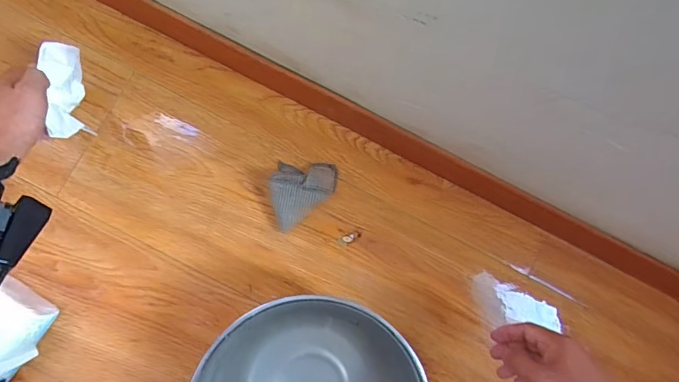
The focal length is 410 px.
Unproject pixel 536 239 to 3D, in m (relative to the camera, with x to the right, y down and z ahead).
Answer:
(0.275, 0.068, 0.572)

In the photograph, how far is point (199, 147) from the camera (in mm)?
553

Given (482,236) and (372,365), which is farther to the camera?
(482,236)

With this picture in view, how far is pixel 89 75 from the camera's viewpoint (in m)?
0.548

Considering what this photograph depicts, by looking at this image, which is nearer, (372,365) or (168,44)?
(372,365)

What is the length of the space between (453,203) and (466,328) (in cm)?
17.0

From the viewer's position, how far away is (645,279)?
22.25 inches

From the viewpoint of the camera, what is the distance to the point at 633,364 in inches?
22.17

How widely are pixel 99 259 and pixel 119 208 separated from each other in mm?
69

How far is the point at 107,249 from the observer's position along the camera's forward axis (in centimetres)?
52.9

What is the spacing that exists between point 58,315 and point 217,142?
29.4cm

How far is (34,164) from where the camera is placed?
1.778 feet

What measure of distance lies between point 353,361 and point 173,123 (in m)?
0.390

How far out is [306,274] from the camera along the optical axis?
546mm

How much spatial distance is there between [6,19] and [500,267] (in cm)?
75.1

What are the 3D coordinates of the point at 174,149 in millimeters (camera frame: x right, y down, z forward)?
(-222, -56, 550)

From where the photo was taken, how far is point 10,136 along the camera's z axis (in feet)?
1.255

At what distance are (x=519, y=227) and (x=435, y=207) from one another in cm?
12.2

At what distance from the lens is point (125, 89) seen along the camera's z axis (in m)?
0.552

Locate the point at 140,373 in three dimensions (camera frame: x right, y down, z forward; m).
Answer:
(-0.252, 0.231, 0.520)

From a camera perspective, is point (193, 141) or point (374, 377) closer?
point (374, 377)
